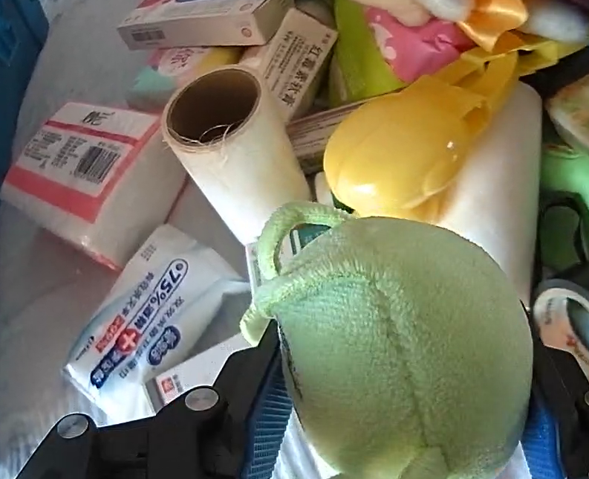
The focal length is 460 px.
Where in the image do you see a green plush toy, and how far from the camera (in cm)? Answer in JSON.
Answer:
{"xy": [405, 352], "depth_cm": 8.3}

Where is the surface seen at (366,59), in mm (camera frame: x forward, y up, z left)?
(214, 89, -34)

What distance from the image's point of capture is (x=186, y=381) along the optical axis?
0.625 feet

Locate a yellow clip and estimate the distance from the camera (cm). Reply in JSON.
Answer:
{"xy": [412, 144], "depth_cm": 15.0}

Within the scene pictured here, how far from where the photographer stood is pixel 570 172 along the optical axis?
0.563 feet

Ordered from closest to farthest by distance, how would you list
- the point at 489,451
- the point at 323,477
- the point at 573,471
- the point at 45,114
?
the point at 573,471
the point at 489,451
the point at 323,477
the point at 45,114

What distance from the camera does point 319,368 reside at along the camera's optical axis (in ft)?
0.314

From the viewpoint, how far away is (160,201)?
0.263 m

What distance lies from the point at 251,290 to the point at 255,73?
10.3 cm

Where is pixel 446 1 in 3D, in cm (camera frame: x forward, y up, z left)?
(13.9, 8.4, -5.1)

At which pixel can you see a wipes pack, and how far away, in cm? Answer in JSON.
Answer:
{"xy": [152, 323], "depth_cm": 21.8}

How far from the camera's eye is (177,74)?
0.883 ft

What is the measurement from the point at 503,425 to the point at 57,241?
0.302 m

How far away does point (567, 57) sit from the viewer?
0.553 feet

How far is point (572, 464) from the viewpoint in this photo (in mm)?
61

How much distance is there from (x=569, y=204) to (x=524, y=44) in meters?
0.074

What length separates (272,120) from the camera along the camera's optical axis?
0.169 metres

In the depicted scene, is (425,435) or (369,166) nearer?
(425,435)

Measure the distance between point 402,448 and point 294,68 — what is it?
0.636 feet

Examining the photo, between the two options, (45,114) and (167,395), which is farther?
(45,114)

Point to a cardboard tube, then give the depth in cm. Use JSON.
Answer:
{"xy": [234, 144], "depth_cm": 15.9}
